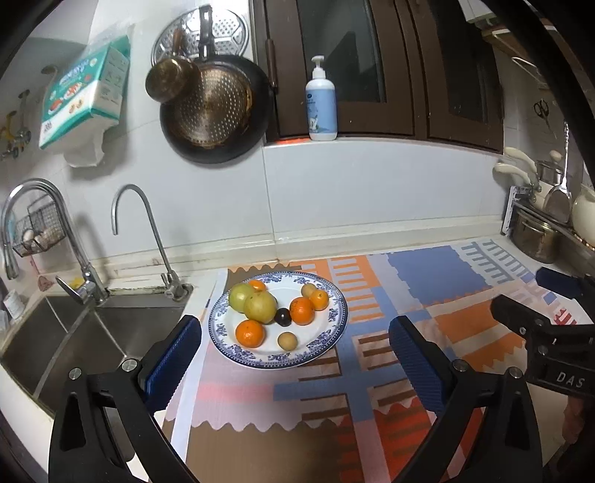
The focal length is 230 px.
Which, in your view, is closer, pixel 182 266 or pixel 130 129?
pixel 130 129

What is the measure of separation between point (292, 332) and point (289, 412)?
0.418ft

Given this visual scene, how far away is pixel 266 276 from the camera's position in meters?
0.44

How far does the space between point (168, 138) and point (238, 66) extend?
7.54 inches

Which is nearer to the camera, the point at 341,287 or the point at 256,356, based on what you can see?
the point at 256,356

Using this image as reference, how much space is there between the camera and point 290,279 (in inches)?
16.87

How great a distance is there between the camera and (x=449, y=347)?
0.25 meters

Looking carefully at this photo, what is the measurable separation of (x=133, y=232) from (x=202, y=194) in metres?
0.22

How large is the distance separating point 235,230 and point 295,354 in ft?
1.01

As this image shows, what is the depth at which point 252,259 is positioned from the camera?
1.663 feet

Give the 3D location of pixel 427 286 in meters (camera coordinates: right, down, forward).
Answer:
(0.250, 0.064, 0.377)

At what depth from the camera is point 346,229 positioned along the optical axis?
1.650 ft

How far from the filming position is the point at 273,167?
0.43 m

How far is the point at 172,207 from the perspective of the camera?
0.45 meters

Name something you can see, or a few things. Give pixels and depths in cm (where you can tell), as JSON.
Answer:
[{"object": "plate", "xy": [340, 297], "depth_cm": 36.2}, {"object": "steel sink", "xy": [74, 334]}, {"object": "small tan round fruit", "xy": [287, 341], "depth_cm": 28.6}, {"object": "patterned mat", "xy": [372, 372], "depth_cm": 24.7}, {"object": "small dark glossy plum", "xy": [283, 317], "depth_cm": 32.7}]

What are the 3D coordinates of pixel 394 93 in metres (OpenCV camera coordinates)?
(0.238, -0.382, 0.414)

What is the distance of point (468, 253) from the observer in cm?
45.1

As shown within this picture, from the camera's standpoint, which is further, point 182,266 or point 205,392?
point 182,266
